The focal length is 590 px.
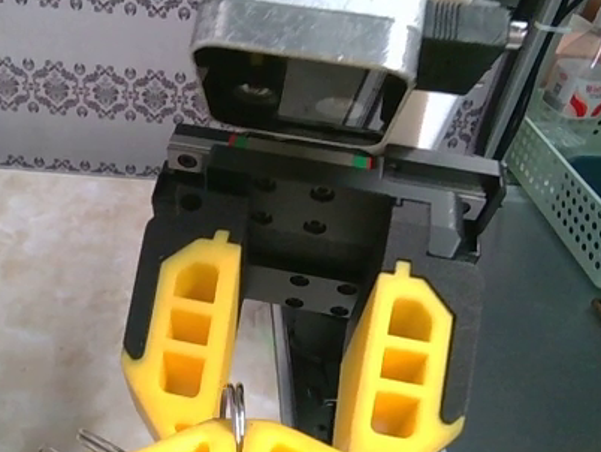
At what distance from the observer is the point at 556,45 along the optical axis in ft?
2.331

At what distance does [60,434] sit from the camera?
41.8cm

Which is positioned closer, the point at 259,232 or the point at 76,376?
the point at 259,232

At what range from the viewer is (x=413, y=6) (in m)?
0.106

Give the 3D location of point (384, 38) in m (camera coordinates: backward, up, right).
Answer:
(-0.106, 0.033, 0.015)

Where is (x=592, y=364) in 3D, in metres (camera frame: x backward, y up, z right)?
(-0.577, -0.130, 0.272)

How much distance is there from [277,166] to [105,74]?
0.585 meters

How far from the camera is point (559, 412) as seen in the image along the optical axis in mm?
524

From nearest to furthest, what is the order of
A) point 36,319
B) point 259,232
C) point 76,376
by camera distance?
point 259,232, point 76,376, point 36,319

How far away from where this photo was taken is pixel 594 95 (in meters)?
0.727

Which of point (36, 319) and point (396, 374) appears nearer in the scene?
point (396, 374)

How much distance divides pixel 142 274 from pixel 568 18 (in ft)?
2.196

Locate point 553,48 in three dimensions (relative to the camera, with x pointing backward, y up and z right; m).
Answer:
(-0.709, 0.202, 0.288)

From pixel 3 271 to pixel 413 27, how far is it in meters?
0.530

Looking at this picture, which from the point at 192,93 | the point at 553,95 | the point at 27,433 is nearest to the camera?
the point at 27,433

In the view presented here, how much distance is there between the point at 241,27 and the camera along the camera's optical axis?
0.347ft

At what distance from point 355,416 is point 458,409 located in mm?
24

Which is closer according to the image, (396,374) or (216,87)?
(216,87)

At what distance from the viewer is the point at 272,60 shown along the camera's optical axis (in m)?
0.113

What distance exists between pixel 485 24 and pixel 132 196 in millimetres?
591

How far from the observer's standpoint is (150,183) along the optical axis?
2.242 ft

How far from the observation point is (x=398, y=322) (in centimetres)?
15.4

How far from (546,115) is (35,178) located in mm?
625
